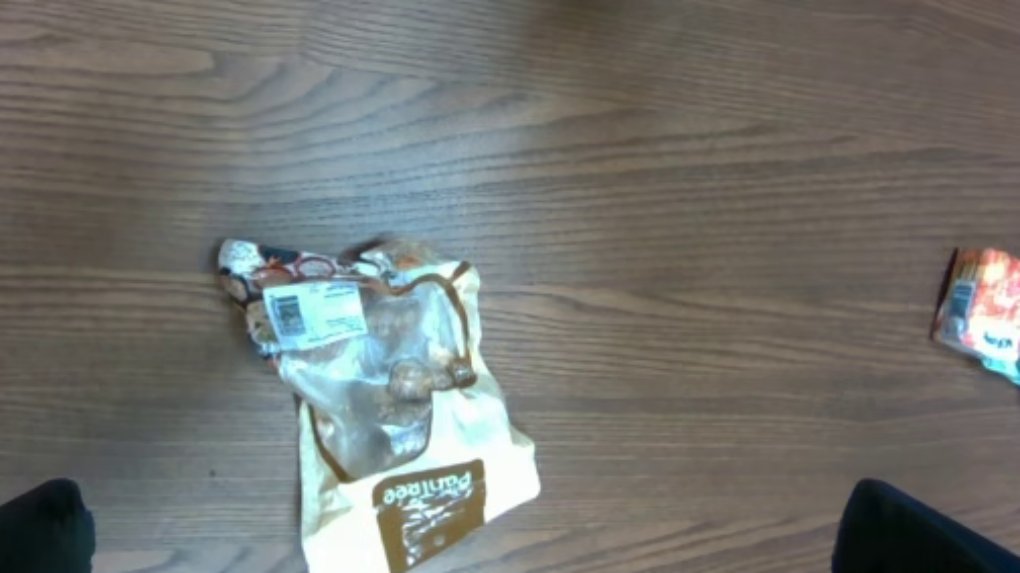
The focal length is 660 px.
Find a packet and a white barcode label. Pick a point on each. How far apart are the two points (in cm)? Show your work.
Packet: at (415, 456), depth ~ 36.9 cm
White barcode label: at (312, 308), depth ~ 34.6 cm
Offset in the image plane ~ 9.9 cm
Depth offset = 36.9 - 34.6 = 2.3 cm
Distance = sqrt(offset in the image plane**2 + depth offset**2) = sqrt(9.9**2 + 2.3**2) = 10.2 cm
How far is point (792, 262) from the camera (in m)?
0.469
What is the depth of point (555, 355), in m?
0.430
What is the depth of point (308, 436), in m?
0.387
